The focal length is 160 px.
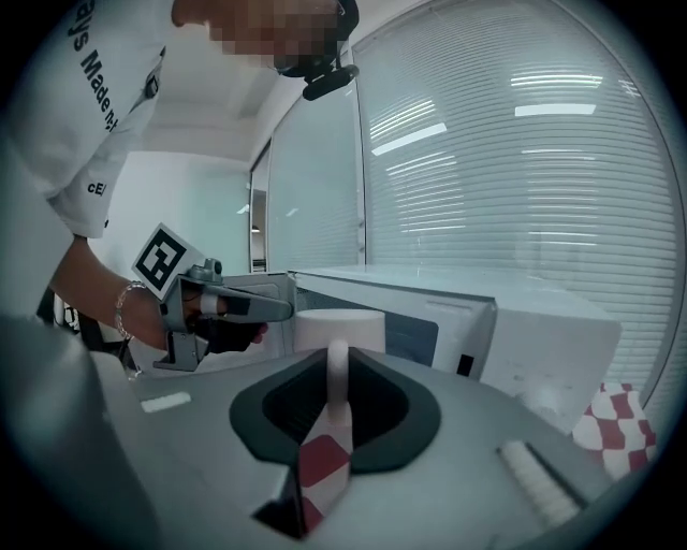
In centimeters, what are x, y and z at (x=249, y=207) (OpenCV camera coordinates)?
(-155.2, -106.0, 236.6)

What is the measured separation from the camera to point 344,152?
687 millimetres

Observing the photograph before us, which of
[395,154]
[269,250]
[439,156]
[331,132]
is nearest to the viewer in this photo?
[439,156]

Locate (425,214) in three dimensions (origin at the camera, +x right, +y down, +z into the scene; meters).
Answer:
(0.261, -0.183, 0.466)

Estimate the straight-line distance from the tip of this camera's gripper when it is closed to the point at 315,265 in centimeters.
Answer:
82.3

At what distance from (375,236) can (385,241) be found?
1.99 inches

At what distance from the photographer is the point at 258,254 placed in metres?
2.440

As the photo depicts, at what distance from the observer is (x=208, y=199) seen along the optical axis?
6.454ft

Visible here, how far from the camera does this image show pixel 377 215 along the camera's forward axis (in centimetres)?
59.3

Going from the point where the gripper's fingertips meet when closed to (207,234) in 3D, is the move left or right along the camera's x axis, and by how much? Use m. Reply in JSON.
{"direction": "left", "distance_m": 2.059}

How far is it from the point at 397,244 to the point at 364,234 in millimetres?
143

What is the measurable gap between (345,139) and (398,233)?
57.6 centimetres

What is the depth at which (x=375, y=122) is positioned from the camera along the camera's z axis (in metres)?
0.550

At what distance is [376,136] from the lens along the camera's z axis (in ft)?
1.828

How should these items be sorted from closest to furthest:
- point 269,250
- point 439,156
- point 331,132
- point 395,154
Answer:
1. point 439,156
2. point 395,154
3. point 331,132
4. point 269,250

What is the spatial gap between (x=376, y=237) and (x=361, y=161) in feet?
1.145

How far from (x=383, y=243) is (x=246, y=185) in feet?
9.228

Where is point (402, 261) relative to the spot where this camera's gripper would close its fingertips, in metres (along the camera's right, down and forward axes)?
(0.208, -0.088, 0.429)

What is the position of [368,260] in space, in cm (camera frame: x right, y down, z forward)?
(10.1, -4.5, 63.3)

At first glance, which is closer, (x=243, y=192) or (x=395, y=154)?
(x=395, y=154)

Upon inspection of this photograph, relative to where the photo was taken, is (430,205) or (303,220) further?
(303,220)

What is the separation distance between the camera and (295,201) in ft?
3.444

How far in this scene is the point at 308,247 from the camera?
3.120ft

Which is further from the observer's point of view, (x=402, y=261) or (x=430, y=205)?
(x=402, y=261)

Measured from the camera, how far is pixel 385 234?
22.59 inches

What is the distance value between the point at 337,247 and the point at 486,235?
1.922 feet
